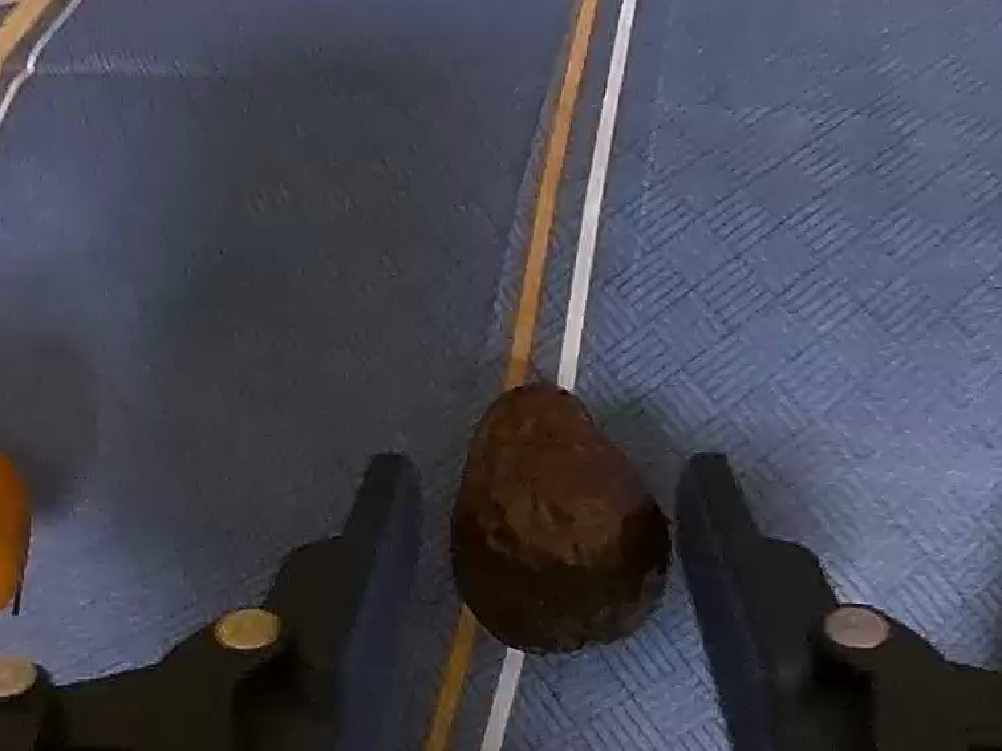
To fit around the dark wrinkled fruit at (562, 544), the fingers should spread 33 millimeters.
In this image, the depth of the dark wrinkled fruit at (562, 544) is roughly 114 millimeters.
